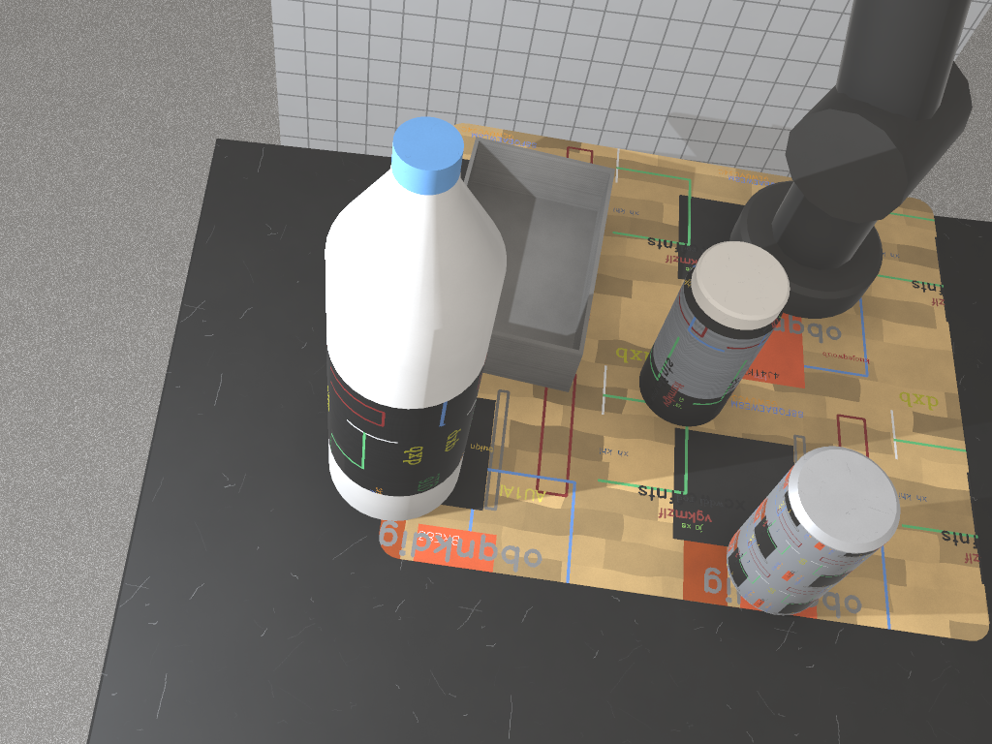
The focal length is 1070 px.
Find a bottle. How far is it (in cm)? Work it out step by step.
Position in the image: (408, 325)
Edges: (326, 318), (494, 318)
Size in pixels = 494 - 326 = 168 px
True size ≈ 8.4 cm
Distance = focal length × true size / size in pixels = 1070 × 8.4 / 168 = 53.5 cm
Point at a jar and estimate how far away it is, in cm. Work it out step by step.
Position in the image: (713, 332)
Edges: (669, 312), (756, 355)
Size in pixels = √((756 - 669)² + (355 - 312)²) = 97 px
True size ≈ 6.1 cm
Distance = focal length × true size / size in pixels = 1070 × 6.1 / 97 = 67.3 cm
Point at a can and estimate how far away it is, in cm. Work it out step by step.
Position in the image: (813, 530)
Edges: (771, 492), (851, 571)
Size in pixels = √((851 - 771)² + (571 - 492)²) = 112 px
True size ≈ 6.3 cm
Distance = focal length × true size / size in pixels = 1070 × 6.3 / 112 = 60.2 cm
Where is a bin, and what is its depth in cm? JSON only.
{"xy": [542, 256], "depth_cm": 81.6}
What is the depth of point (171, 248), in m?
1.906
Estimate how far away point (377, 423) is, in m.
0.583
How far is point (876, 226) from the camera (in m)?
0.878
